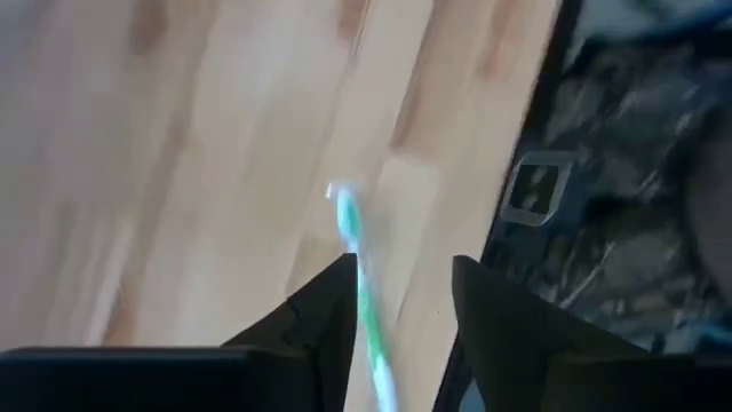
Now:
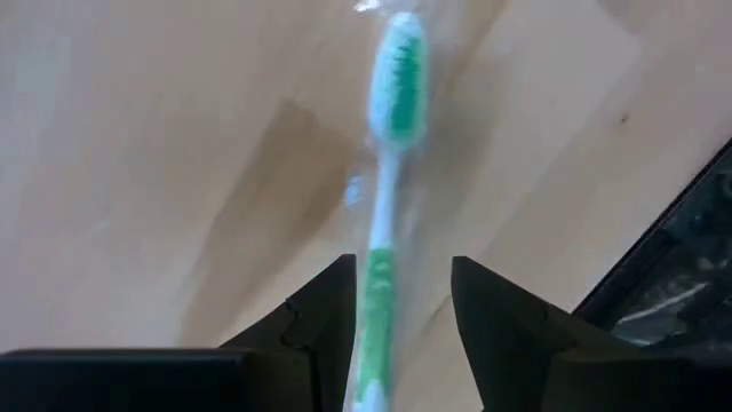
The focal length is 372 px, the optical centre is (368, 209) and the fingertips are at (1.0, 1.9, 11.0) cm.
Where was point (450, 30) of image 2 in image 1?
[361, 187]
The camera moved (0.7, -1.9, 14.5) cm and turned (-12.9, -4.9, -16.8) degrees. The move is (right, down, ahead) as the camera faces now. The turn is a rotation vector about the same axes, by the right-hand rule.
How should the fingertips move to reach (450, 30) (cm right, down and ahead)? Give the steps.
Same point in image 1: (361, 187)
Lens distortion: small
Without the rotation = (361, 187) rotated by (12.9, 4.9, 16.8) degrees = (412, 105)
Disparity in y = 105 − 30 = 75 px
Pixels from centre = 105 − 209 = -104 px
Depth = (focal length × move down − pixels from centre × move ahead) / disparity = (372 × (-1.9) − (-104) × 14.5) / 75 = (-706.8 − (-1508)) / 75 = 801.2 / 75 = 10.7 cm
Right of the camera = (x − centre x) × depth / focal length = (450 − 368) × 10.7 / 372 = 2.4 cm
Down from the camera = (y − centre y) × depth / focal length = (30 − 209) × 10.7 / 372 = -5.1 cm
Offset = (right, down, depth) − fingertips = (2.4, -5.1, 10.7) − (1.0, 1.9, 11.0) = (1.4, -7.0, -0.3) cm
Is that point where the fingertips would close? no
